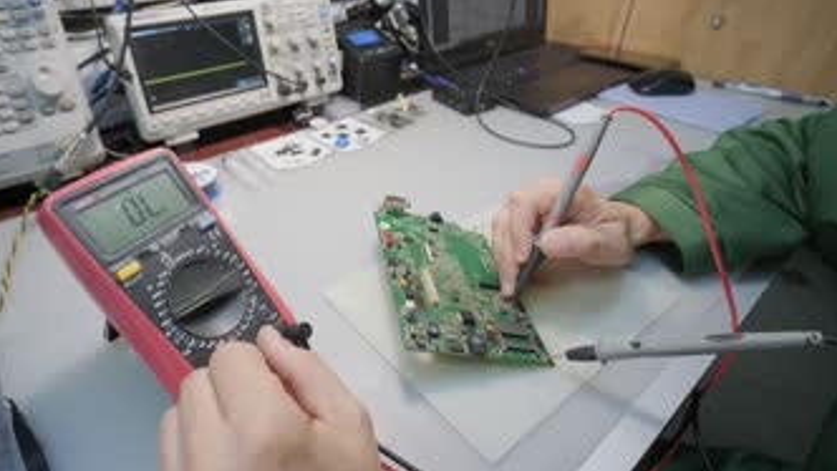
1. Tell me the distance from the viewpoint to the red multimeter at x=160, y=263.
293 mm
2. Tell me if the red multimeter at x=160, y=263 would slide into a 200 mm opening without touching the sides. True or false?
True
